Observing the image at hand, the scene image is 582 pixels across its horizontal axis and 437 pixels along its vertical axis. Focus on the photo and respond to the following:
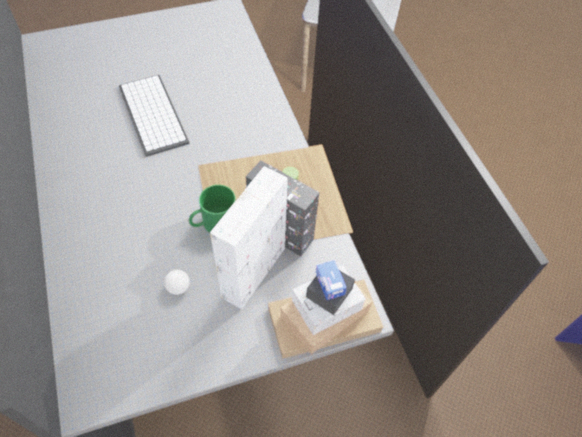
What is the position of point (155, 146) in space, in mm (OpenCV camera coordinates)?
(-381, -201, 1527)

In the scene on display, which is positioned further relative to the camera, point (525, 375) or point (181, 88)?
point (525, 375)

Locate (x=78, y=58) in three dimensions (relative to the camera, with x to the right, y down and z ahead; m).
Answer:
(-0.683, -0.513, 1.745)

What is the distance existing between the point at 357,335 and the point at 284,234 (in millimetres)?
291

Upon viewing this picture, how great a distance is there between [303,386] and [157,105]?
1.168 m

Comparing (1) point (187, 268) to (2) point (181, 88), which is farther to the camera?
(2) point (181, 88)

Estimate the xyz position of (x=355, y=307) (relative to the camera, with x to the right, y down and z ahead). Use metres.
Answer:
(0.138, 0.191, 1.168)

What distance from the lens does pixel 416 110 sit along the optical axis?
1.564 meters

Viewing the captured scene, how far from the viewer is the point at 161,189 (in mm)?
1467

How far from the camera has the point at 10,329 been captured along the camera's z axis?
98.4 cm

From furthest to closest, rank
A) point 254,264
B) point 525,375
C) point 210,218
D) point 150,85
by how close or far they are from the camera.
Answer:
point 525,375, point 150,85, point 210,218, point 254,264

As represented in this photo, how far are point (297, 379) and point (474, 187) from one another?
109.2 cm

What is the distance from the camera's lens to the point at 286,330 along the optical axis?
122.1cm

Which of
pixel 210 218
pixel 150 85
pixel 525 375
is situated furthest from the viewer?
pixel 525 375

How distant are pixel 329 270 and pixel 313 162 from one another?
1.649 feet

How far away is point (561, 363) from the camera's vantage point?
2.160 meters

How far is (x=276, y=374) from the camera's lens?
82.73 inches

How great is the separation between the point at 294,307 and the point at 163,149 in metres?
0.628

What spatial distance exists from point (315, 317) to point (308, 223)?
0.782 feet

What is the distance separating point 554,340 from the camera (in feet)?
7.262

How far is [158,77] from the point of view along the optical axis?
5.535ft

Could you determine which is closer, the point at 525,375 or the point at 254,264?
the point at 254,264

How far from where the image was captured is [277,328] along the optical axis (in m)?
1.224
